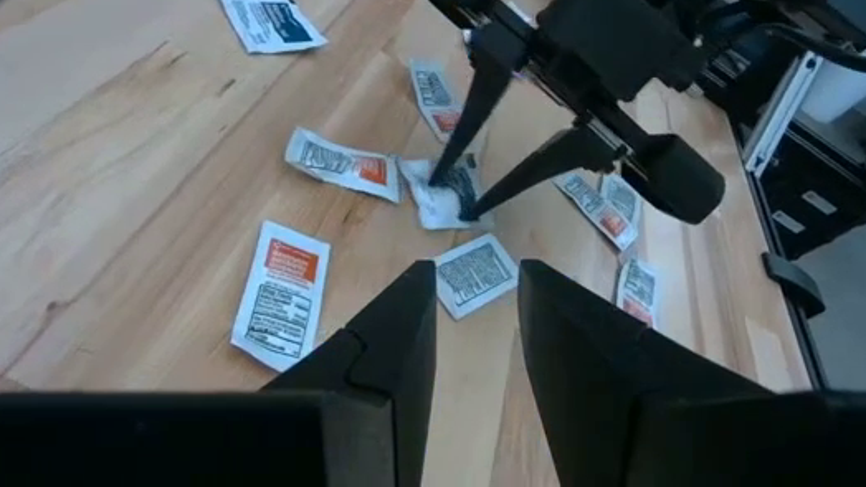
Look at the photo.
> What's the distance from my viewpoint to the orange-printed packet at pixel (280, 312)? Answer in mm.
207 millimetres
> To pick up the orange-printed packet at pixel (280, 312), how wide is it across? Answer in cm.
3.0 centimetres
